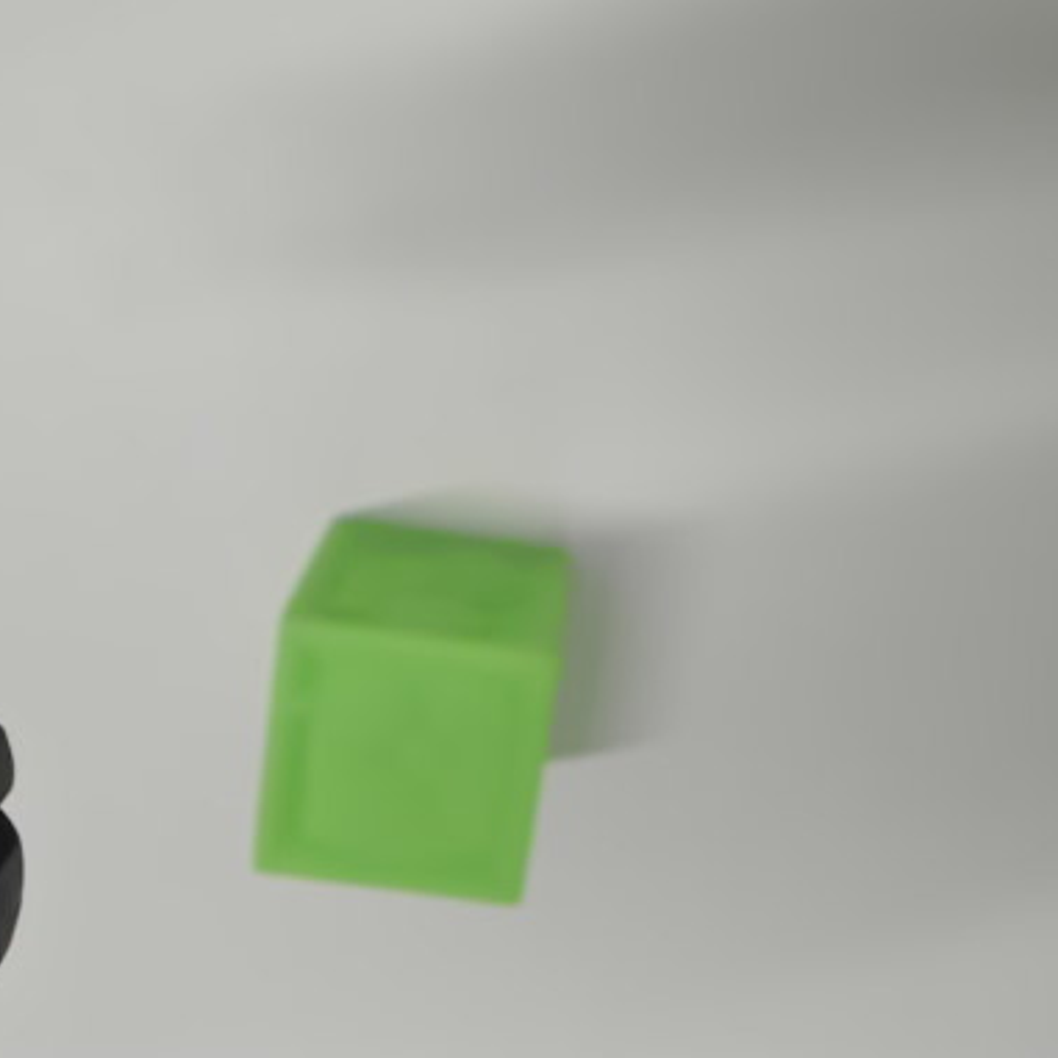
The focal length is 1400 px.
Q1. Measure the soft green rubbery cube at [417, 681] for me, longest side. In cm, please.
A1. 7

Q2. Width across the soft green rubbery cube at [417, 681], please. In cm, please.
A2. 5

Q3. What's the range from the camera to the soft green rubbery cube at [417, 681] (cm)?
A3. 24

